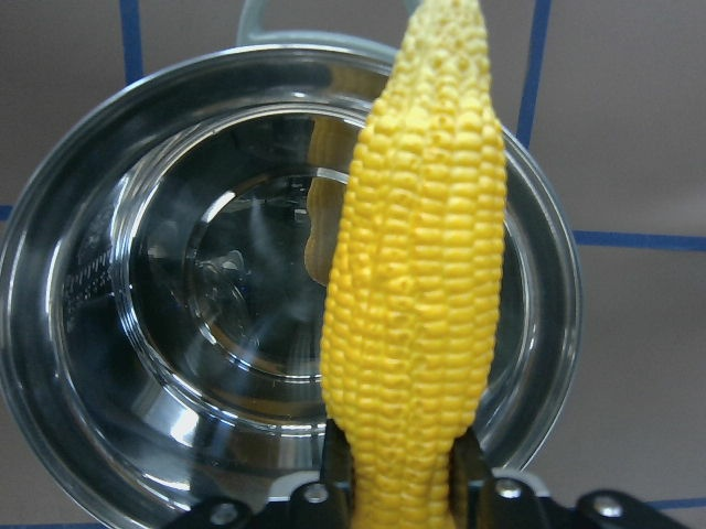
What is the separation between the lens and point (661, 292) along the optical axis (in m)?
0.370

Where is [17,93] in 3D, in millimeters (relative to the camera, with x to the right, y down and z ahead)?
(-193, -97, 288)

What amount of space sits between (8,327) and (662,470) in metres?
0.471

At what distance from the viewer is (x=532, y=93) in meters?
0.318

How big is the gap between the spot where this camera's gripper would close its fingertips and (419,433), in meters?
0.029

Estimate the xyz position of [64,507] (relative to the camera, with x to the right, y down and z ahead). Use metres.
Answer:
(-0.216, 0.180, 0.373)

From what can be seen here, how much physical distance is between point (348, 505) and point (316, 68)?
0.464 feet

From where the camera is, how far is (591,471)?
413 mm

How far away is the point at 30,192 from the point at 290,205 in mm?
139

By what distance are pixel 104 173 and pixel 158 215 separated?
84 millimetres

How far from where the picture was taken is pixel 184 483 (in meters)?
0.247

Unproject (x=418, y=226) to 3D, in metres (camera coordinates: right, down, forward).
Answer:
(0.015, -0.009, 0.127)

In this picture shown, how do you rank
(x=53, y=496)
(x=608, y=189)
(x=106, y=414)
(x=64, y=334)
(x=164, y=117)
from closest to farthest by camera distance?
(x=164, y=117) → (x=64, y=334) → (x=106, y=414) → (x=608, y=189) → (x=53, y=496)

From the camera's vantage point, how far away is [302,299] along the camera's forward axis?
1.036ft

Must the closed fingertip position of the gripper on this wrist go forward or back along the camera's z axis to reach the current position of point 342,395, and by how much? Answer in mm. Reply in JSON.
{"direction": "back", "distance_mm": 21}

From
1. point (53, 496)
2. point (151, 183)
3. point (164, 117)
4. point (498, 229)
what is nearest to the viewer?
point (498, 229)

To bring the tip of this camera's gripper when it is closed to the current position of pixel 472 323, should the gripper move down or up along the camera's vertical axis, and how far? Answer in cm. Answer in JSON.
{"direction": "up", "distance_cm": 4.3}

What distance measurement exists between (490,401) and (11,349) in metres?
0.211

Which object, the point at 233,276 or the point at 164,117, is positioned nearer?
the point at 164,117

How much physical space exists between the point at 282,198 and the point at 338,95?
0.109 meters

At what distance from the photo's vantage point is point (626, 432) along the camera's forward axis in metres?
0.405

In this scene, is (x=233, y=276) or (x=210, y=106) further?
(x=233, y=276)

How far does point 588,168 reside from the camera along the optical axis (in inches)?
13.24

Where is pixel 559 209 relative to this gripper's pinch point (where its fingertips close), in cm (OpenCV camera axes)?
(7.1, -8.1, 5.0)

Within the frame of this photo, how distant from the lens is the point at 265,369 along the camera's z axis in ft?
1.045

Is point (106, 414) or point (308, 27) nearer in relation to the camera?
point (106, 414)

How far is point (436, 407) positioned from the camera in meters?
0.134
